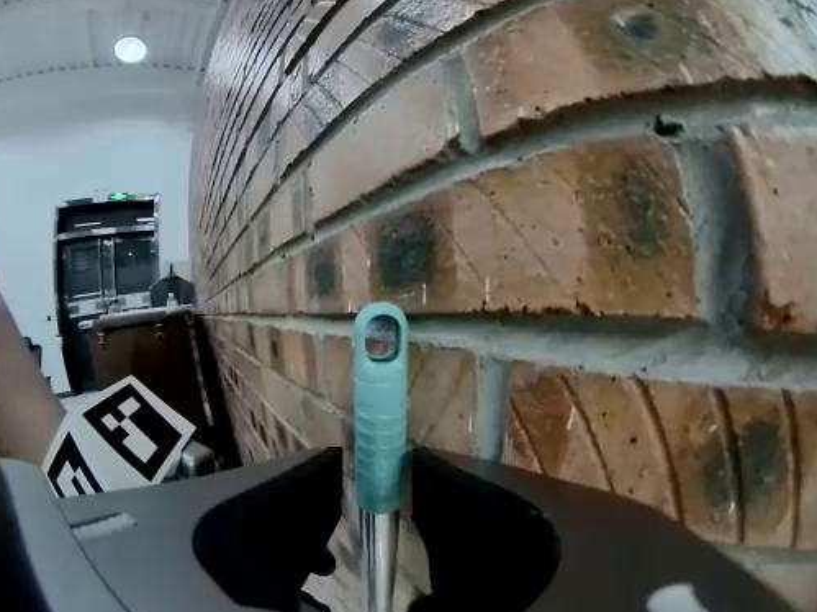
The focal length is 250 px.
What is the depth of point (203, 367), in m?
1.07
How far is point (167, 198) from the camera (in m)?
3.20
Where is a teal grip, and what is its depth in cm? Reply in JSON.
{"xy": [379, 375], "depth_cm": 9.6}
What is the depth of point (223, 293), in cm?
51.6
